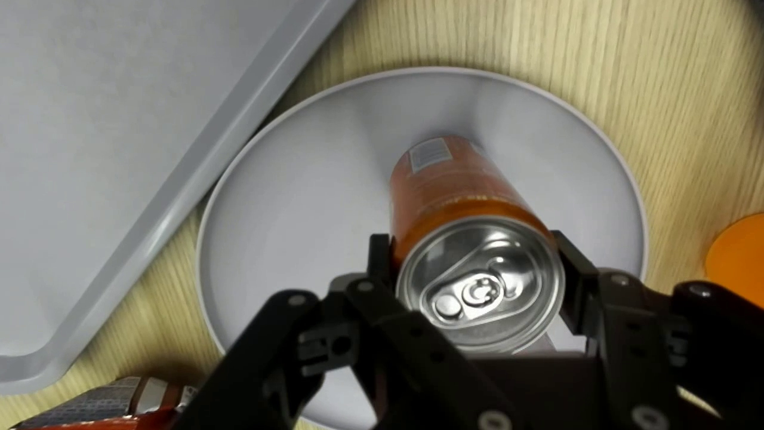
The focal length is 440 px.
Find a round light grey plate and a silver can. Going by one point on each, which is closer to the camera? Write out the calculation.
Round light grey plate: at (295, 212), depth ≈ 24.9 cm
Silver can: at (481, 276), depth ≈ 14.2 cm
Depths: 14.2 < 24.9
Closer: silver can
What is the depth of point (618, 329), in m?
0.091
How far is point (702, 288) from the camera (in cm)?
11.9
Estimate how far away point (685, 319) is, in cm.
11.7
